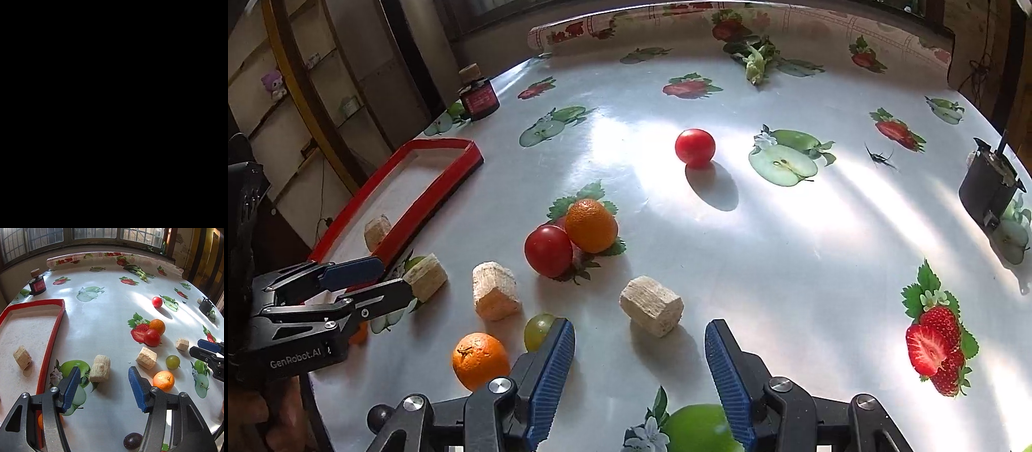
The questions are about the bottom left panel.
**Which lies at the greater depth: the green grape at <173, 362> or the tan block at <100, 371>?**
That would be the green grape.

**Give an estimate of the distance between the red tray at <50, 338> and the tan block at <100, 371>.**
Best guess: 0.097 meters.

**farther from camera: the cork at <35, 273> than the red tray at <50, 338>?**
Yes.

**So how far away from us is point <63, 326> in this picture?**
The camera is 0.205 meters from point <63, 326>.

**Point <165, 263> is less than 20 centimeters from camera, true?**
No.

